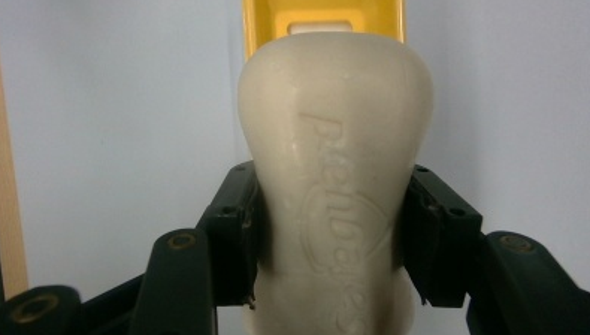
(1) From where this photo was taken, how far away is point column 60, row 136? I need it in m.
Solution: 0.216
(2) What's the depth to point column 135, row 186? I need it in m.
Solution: 0.220
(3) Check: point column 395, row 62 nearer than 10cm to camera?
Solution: yep
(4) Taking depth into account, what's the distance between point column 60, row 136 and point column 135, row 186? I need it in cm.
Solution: 5.9
